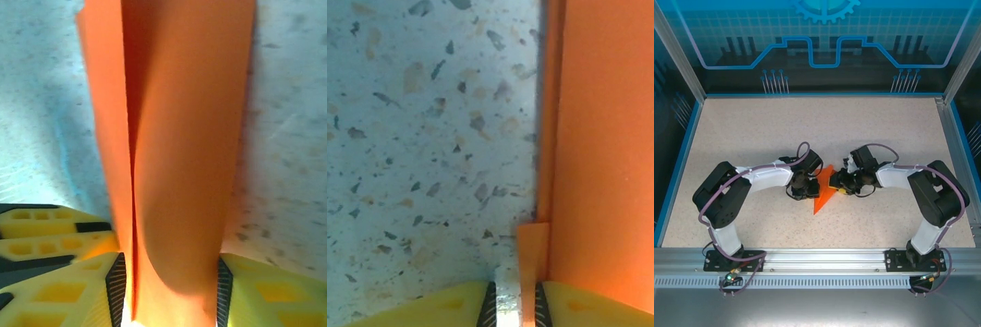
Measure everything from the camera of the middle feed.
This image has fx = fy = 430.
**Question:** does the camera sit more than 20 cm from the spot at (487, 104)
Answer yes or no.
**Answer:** no

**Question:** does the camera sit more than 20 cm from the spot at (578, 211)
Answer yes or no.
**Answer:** no

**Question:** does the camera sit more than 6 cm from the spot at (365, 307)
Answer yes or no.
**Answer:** yes

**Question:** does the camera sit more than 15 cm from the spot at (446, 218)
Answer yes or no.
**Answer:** no

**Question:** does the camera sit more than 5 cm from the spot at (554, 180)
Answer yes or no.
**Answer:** yes

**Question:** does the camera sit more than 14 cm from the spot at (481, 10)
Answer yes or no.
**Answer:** no

